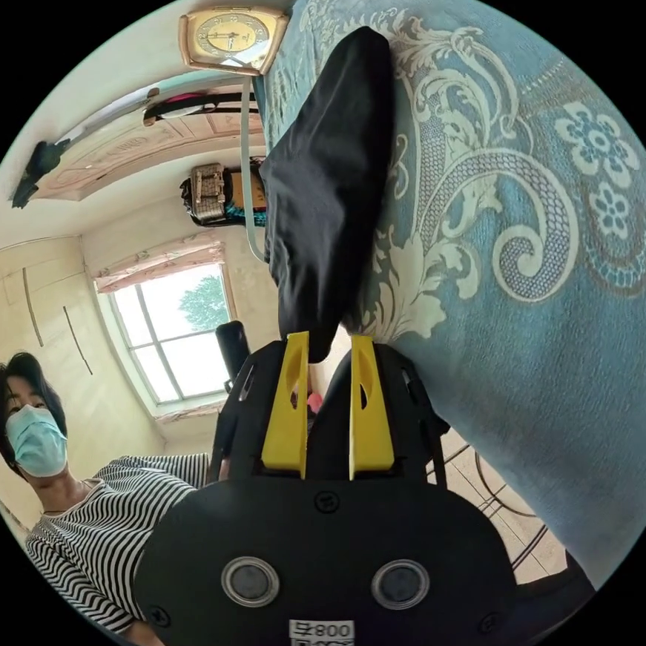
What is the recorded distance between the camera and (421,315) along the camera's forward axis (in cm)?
15.2

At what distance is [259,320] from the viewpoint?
3.922 m

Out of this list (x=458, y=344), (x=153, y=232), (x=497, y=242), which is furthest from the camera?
(x=153, y=232)

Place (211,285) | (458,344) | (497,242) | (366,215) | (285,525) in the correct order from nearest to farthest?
(285,525) < (497,242) < (458,344) < (366,215) < (211,285)

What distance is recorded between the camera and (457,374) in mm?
123

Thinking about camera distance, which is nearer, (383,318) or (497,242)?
(497,242)

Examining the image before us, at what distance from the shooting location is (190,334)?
3.671 m

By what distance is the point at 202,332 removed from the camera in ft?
12.310

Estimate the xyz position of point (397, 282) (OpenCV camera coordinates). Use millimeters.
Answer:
(65, -36, 174)

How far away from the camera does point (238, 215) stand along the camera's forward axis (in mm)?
2434

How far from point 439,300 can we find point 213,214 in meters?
2.798

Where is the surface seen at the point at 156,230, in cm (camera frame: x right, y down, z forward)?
(-264.7, -154.9, 256.6)

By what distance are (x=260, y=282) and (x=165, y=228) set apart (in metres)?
1.909

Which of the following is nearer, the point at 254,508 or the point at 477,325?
the point at 254,508

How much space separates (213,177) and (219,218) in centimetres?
56.2

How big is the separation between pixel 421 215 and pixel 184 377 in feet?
16.841

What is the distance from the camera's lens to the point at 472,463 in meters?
0.721

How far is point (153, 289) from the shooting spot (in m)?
3.053

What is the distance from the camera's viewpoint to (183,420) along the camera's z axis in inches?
153.98

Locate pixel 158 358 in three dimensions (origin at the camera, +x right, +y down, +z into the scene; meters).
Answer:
(-3.528, 0.672, 3.610)

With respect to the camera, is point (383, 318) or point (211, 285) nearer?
point (383, 318)

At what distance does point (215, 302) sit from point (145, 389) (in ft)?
9.378

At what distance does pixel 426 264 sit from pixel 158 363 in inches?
201.96
